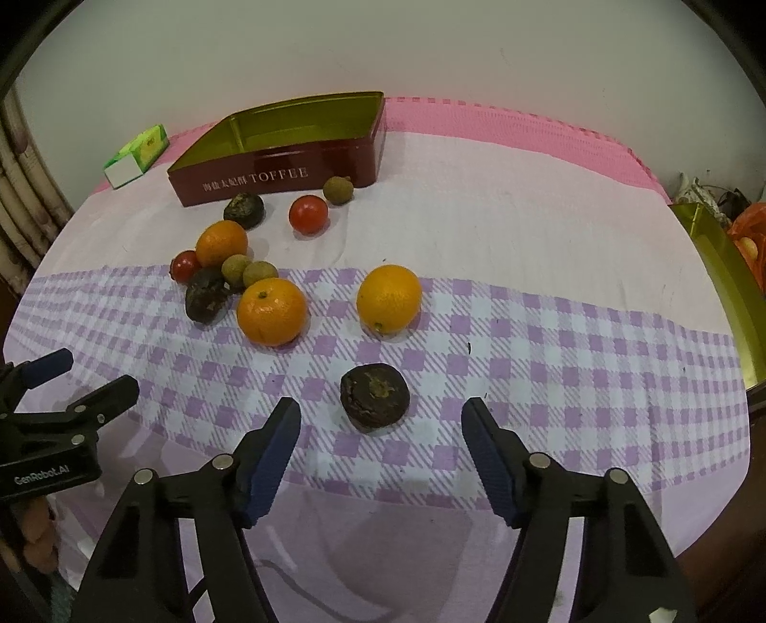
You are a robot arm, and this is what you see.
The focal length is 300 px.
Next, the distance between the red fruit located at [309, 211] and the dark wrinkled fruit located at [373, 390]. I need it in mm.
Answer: I'd say 145 mm.
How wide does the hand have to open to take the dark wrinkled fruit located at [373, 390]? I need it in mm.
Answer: 32 mm, roughly.
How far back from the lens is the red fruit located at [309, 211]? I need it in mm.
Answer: Close to 206 mm.
